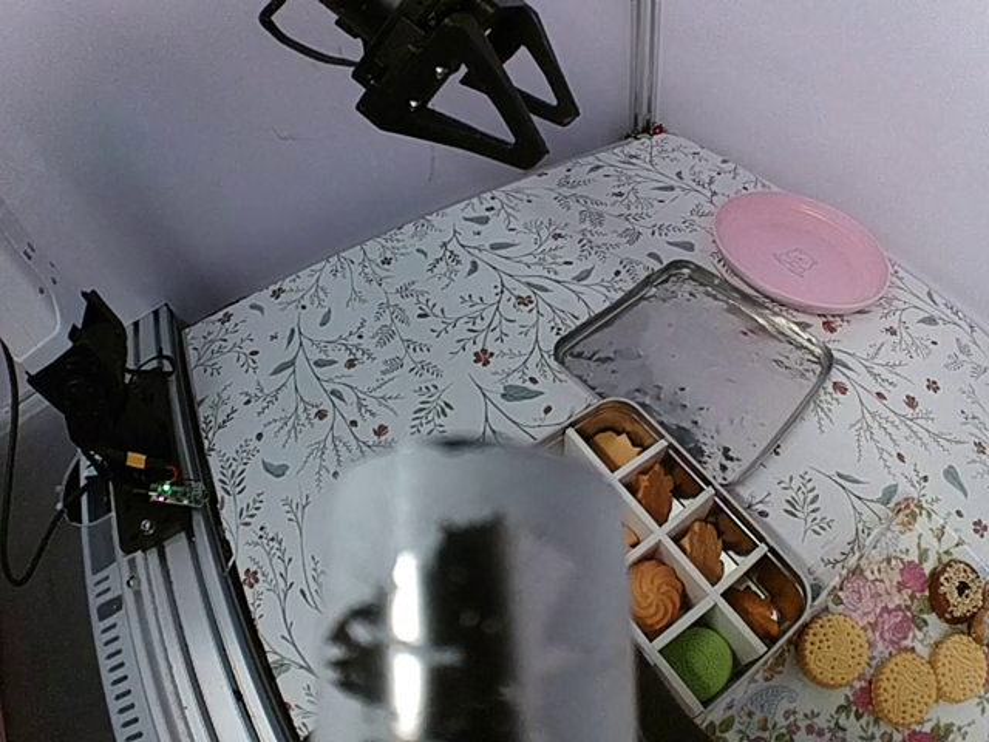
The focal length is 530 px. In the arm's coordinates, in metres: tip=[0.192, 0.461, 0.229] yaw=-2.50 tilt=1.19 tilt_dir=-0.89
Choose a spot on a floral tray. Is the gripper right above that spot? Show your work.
Floral tray: pixel (781, 707)
Spot straight below the gripper: (542, 719)
Offset right in the image ≈ 0.139 m
Offset up in the image ≈ -0.014 m (as if seen from straight overhead; perspective puts the point's pixel above the landing spot)
Image right, in the arm's axes = (cos(yaw), sin(yaw)) = (cos(-2.50), sin(-2.50)) = (-0.801, -0.598)
Image up, in the arm's axes = (-sin(yaw), cos(yaw)) = (0.598, -0.801)
Move = offset right × image right + offset up × image up = 0.139 × (-0.801, -0.598) + (-0.014) × (0.598, -0.801) = (-0.120, -0.072) m
Goal = tip + move = (0.192, 0.461) + (-0.120, -0.072) = (0.072, 0.389) m
Distance to move = √((-0.120)² + (-0.072)²) = 0.140 m
Lined up (within 0.02 m)? 0.140 ≥ 0.02, so no
